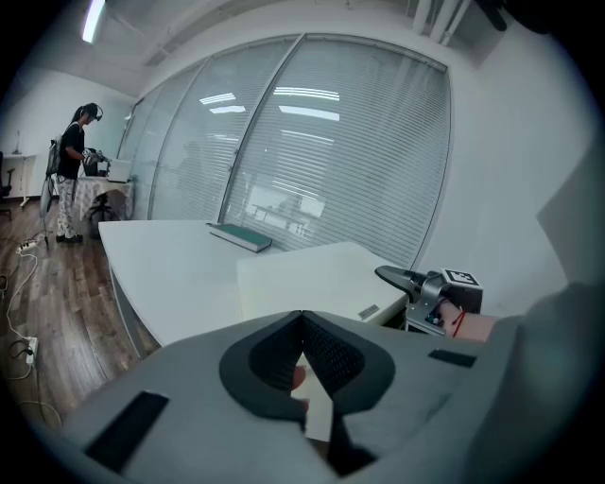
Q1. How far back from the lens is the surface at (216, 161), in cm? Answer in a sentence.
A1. Relative to the camera, the surface at (216, 161) sits at a depth of 74.4 centimetres.

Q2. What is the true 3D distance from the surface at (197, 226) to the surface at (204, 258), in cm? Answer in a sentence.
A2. The 3D distance between the surface at (197, 226) and the surface at (204, 258) comes to 33.2 centimetres.

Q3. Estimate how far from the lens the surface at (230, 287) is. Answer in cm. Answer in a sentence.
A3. The range from the camera to the surface at (230, 287) is 29.5 centimetres.

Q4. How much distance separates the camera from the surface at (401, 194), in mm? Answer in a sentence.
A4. The distance from the camera to the surface at (401, 194) is 551 millimetres.

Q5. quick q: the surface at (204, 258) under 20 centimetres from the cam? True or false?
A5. False.

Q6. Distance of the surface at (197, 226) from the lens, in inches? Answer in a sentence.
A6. Relative to the camera, the surface at (197, 226) sits at a depth of 23.0 inches.

